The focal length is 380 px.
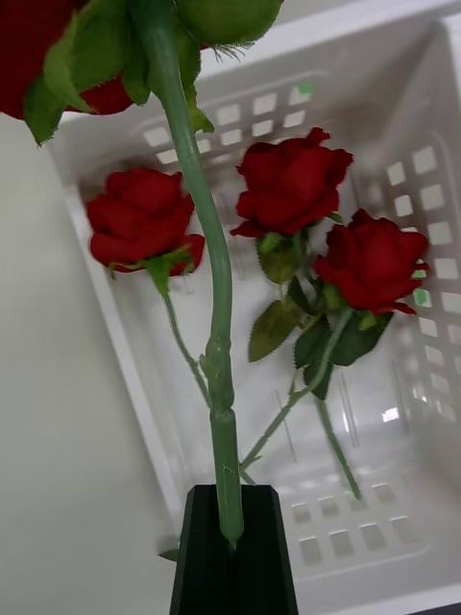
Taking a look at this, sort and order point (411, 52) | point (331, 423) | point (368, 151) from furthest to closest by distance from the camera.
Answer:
point (331, 423)
point (368, 151)
point (411, 52)

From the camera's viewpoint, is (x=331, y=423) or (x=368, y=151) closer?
(x=368, y=151)

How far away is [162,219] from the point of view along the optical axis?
0.838 ft

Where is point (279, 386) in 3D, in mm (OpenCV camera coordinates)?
(47, 69, 336)

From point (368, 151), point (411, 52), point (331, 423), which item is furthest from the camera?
point (331, 423)

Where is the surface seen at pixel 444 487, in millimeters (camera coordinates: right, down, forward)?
(180, 147, 307)

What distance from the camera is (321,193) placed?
9.77 inches

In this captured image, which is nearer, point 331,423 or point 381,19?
point 381,19

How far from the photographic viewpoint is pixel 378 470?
34.0 centimetres

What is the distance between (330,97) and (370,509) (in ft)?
1.063

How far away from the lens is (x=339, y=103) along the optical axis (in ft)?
0.883

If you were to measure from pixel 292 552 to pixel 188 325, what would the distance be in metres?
0.203

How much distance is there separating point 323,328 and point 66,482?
29.0cm

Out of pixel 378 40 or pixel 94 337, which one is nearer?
pixel 378 40

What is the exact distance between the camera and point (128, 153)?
10.34 inches

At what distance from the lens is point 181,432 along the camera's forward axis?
346 mm

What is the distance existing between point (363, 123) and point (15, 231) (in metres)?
0.309

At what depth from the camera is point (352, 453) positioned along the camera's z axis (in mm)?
342

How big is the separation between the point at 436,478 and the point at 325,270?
21.0 centimetres

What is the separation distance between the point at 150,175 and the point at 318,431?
25.7cm

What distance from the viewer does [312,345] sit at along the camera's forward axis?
292 millimetres

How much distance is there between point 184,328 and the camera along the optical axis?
33.2 cm

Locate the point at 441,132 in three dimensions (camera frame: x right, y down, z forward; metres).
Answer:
(0.132, -0.108, 0.228)
